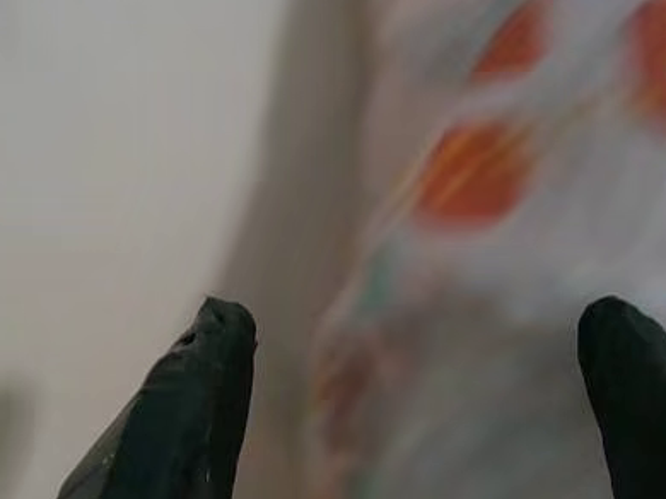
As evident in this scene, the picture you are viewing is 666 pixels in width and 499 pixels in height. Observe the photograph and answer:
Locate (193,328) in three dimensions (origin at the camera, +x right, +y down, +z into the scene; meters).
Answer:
(-0.019, 0.011, 0.093)

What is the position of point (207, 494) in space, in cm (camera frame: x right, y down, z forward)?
(-1.4, 2.7, 7.7)

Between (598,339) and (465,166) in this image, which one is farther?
(465,166)

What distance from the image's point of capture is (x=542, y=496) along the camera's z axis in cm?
10.4

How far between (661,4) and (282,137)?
0.14m

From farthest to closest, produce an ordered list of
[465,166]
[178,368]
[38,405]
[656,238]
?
[38,405] → [465,166] → [656,238] → [178,368]

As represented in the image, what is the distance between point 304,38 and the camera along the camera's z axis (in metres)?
0.26

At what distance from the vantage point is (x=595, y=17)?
0.433 feet

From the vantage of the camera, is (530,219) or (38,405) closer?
(530,219)

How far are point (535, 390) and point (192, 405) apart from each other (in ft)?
0.20

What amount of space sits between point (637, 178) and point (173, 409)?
0.272ft

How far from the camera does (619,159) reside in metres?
0.12

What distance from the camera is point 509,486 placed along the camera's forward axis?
4.24 inches

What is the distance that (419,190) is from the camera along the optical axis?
0.15m

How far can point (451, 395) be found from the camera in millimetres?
121

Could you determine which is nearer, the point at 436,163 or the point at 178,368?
the point at 178,368

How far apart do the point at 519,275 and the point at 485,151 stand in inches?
1.23

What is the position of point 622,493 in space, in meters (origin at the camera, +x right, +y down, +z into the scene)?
(0.038, 0.032, 0.089)

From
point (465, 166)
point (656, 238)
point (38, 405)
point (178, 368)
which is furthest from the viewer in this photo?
point (38, 405)

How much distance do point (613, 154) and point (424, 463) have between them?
0.06 meters

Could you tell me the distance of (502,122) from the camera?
139mm

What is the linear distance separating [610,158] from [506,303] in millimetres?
30

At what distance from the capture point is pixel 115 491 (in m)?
0.07
